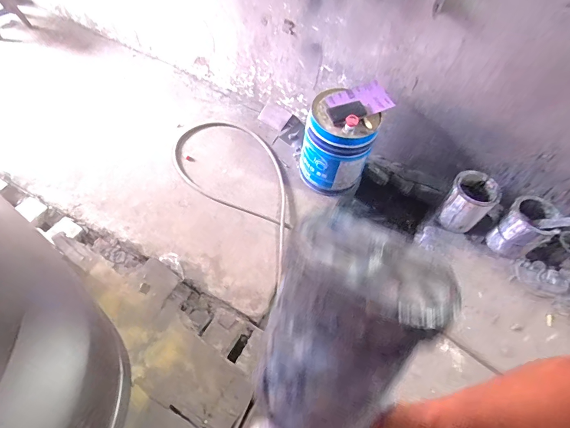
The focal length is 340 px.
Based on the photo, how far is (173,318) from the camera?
1.141 m

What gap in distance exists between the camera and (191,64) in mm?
1822

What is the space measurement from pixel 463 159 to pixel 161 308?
1306mm

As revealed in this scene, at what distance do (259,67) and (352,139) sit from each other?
2.401 ft

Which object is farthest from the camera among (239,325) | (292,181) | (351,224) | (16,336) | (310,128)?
(292,181)

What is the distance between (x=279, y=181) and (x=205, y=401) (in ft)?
2.907

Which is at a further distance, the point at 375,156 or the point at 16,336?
the point at 375,156

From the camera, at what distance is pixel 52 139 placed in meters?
1.699

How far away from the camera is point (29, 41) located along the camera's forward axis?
6.922 feet

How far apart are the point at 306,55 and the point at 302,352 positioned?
1474 mm

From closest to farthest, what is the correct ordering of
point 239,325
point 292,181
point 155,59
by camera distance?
point 239,325, point 292,181, point 155,59

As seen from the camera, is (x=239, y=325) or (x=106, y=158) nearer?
(x=239, y=325)

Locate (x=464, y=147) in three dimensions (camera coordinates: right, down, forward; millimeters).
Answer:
(717, -265, 1366)

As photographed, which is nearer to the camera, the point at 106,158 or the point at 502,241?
the point at 502,241

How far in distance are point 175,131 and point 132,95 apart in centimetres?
44.6

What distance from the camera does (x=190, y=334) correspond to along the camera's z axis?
3.663 feet

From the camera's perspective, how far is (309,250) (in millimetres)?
174

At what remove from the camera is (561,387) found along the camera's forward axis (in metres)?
0.318

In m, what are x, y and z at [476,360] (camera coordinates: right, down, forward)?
(0.634, 0.484, 1.133)

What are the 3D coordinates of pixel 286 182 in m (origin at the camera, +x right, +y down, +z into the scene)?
(0.009, -0.138, 1.521)

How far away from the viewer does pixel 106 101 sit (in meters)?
1.893

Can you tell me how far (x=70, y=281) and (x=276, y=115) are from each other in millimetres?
1385

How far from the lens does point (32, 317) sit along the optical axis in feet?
1.397
